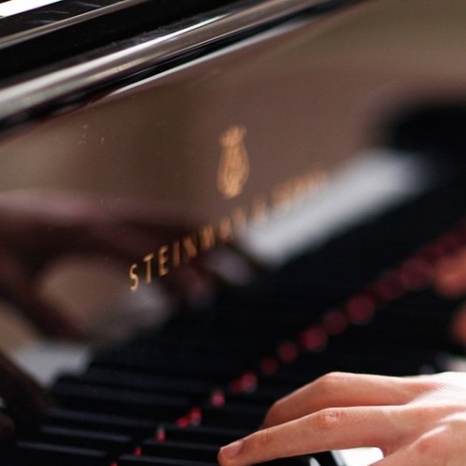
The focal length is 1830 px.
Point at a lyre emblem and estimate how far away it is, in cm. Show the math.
Location: (232, 163)
Opposite edges: (230, 197), (235, 125)
Size in pixels = sqrt((235 - 230)**2 + (197 - 125)**2) = 72 px
Real size ~ 4.2 cm
Depth = focal length * real size / size in pixels = 1830 * 4.2 / 72 = 106.8 cm
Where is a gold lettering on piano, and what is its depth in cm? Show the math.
Location: (224, 228)
Opposite edges: (129, 280), (325, 173)
Size in pixels = sqrt((325 - 129)**2 + (280 - 173)**2) = 223 px
Real size ~ 12.8 cm
Depth = focal length * real size / size in pixels = 1830 * 12.8 / 223 = 105.0 cm
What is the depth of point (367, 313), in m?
1.119
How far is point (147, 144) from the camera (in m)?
0.939
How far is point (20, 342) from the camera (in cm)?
87.4
